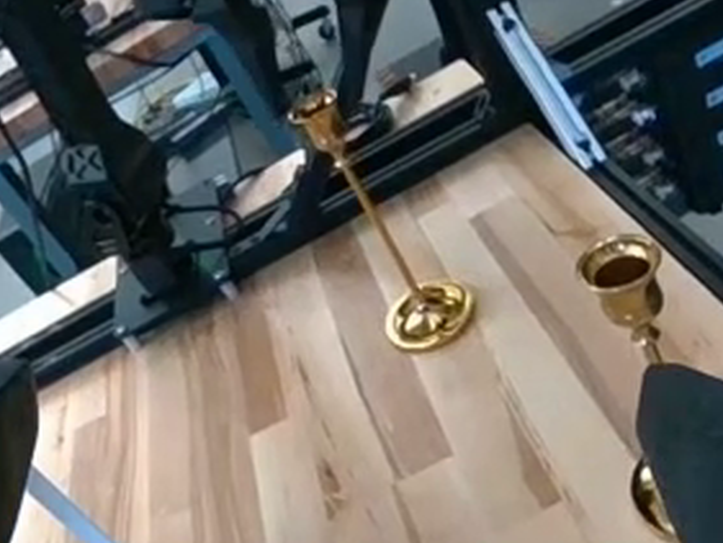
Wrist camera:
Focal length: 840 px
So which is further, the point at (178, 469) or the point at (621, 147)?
point at (621, 147)

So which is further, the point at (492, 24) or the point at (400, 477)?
point at (492, 24)

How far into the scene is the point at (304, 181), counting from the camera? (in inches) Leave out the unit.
29.7

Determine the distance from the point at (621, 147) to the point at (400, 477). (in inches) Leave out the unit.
16.9

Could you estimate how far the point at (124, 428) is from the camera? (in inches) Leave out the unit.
27.3

